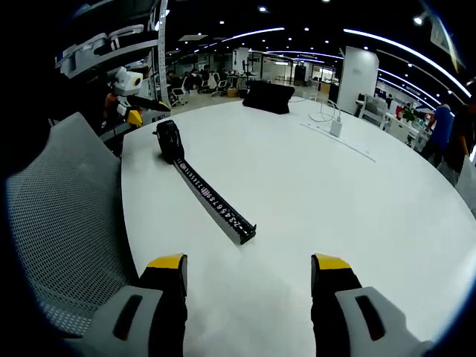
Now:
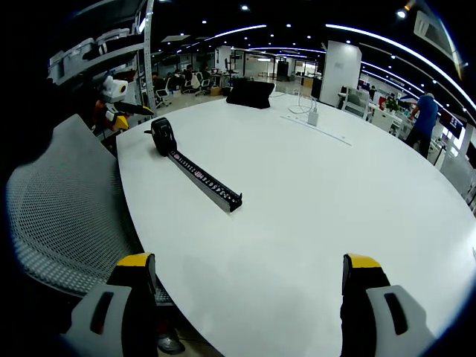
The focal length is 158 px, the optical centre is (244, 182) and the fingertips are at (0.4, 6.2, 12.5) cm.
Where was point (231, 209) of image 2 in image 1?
[241, 241]
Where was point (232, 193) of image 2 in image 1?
[244, 221]
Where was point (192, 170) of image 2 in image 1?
[198, 186]
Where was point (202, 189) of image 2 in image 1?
[209, 211]
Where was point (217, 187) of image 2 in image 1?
[227, 211]
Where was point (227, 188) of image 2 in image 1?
[239, 215]
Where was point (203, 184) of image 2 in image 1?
[210, 205]
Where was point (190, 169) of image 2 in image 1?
[196, 185]
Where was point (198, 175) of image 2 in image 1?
[205, 192]
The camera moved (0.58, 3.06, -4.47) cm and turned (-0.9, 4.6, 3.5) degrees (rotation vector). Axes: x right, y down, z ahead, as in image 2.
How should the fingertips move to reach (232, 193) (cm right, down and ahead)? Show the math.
In image 1: (244, 221)
Lens distortion: small
With the camera's turn undone = (244, 221) rotated by (0.9, -4.6, -3.5) degrees = (234, 219)
Disparity in y = 219 - 193 = 26 px
Pixels from centre = 219 - 182 = 37 px
Depth = (focal length · move down - pixels from centre · move ahead) / disparity = (158 · 3.06 - 37 · (-4.47)) / 26 = (483.48 - (-165.39)) / 26 = 648.87 / 26 = 25.0 cm
Right of the camera ≈ -1.8 cm
Down from the camera ≈ 1.6 cm
Offset = (right, down, depth) - fingertips = (-1.8, 1.6, 25.0) - (0.4, 6.2, 12.5) = (-2.2, -4.6, 12.5) cm
Would the fingertips close on that exact spot? no
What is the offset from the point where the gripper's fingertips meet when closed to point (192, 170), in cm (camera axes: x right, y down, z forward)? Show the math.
In image 1: (198, 186)
Lens distortion: small
With the camera's turn undone = (198, 186) rotated by (0.9, -4.6, -3.5) degrees = (184, 187)
Disparity in y = 187 - 170 = 17 px
Pixels from centre = 187 - 182 = 5 px
Depth = (focal length · move down - pixels from centre · move ahead) / disparity = (158 · 3.06 - 5 · (-4.47)) / 17 = (483.48 - (-22.35)) / 17 = 505.83 / 17 = 29.8 cm
Right of the camera ≈ -10.1 cm
Down from the camera ≈ -2.4 cm
Offset = (right, down, depth) - fingertips = (-10.1, -2.4, 29.8) - (0.4, 6.2, 12.5) = (-10.5, -8.6, 17.3) cm
Would the fingertips close on that exact spot? no
